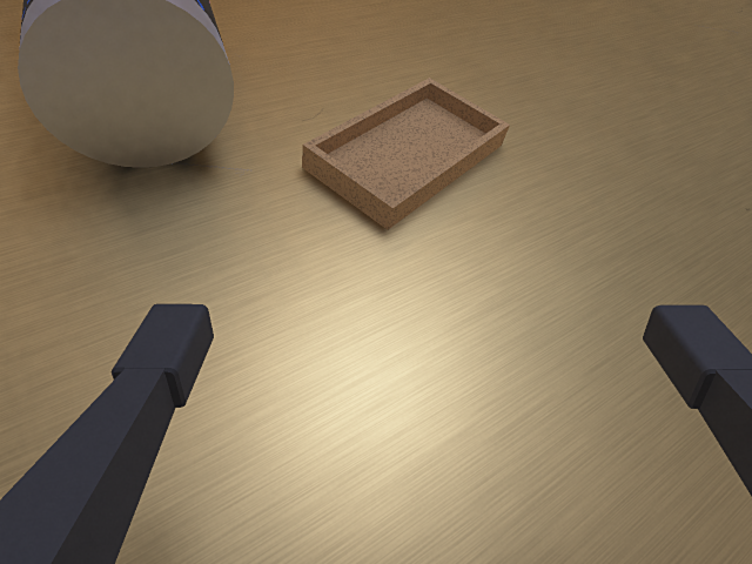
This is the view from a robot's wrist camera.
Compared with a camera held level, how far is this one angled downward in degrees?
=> 50 deg
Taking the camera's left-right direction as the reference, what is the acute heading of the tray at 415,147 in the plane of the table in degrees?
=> 49 deg
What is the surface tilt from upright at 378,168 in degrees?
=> 90 deg
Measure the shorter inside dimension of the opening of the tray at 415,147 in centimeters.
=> 4.0 cm
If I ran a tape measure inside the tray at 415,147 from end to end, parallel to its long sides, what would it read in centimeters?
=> 7.7 cm
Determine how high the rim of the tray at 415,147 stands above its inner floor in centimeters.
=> 0.8 cm
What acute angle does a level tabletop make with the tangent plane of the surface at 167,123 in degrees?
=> 90 deg
